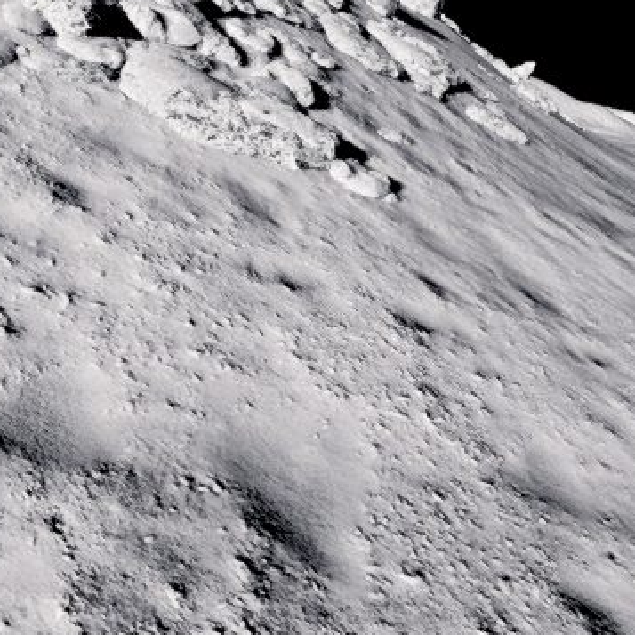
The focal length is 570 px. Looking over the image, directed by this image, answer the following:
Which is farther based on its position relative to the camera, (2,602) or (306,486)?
(306,486)

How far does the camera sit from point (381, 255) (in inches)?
282

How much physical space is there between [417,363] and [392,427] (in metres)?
1.03

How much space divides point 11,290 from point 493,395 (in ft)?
14.3

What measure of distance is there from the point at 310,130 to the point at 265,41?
3.99 m

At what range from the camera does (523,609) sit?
359 centimetres

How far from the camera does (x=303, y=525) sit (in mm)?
3634

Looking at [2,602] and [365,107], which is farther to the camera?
[365,107]

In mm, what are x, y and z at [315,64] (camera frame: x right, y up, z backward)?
(8, 4893, -12142)

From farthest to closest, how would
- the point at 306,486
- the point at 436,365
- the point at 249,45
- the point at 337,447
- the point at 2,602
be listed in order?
the point at 249,45, the point at 436,365, the point at 337,447, the point at 306,486, the point at 2,602

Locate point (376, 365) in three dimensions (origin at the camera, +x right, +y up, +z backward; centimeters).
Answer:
(56, -48, -536)

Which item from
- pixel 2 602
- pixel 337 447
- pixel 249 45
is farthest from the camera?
pixel 249 45

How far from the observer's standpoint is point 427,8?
38774 mm

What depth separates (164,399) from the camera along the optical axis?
13.8ft

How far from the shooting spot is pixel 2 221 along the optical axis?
5.18m

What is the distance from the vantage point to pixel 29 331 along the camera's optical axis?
4.29 m

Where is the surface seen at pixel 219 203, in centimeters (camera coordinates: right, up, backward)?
(-108, 122, -670)

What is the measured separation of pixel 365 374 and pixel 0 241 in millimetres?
3249

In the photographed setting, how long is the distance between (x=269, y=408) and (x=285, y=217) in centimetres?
312

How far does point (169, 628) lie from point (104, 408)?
1659 millimetres

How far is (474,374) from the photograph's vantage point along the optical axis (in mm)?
5790

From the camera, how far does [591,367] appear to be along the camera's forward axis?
6.95 meters

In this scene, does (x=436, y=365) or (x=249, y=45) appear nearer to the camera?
(x=436, y=365)
